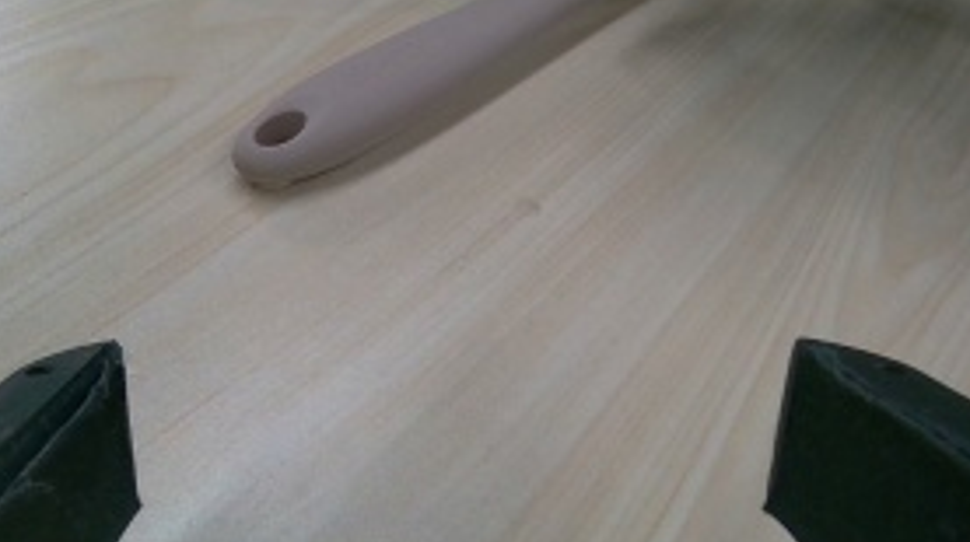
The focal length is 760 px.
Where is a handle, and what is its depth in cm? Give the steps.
Position in the image: (369, 92)
Opposite edges: (404, 33), (441, 101)
Size in pixels = sqrt((441 - 404)^2 + (101 - 33)^2) = 77 px
Real size: about 2.0 cm
Depth = focal length * real size / size in pixels = 760 * 2.0 / 77 = 19.7 cm
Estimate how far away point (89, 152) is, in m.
0.173
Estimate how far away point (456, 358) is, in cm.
16.0
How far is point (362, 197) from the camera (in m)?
0.180
